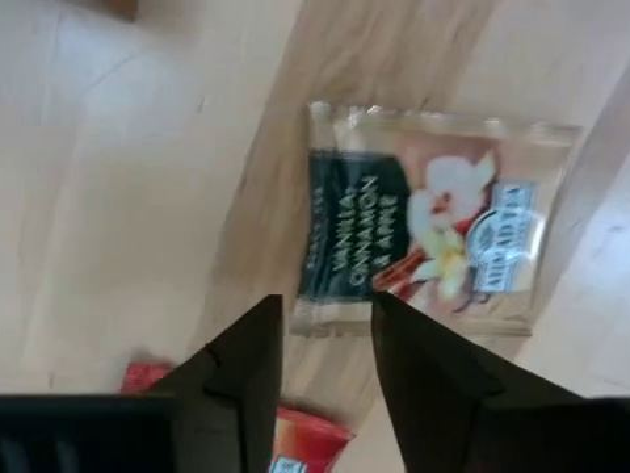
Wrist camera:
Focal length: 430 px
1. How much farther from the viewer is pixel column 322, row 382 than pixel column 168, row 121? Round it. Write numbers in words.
three centimetres
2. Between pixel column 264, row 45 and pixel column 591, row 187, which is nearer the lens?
pixel column 264, row 45
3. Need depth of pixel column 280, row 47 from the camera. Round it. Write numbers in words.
eleven centimetres
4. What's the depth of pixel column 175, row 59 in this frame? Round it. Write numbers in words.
ten centimetres
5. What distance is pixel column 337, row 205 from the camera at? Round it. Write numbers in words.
twelve centimetres
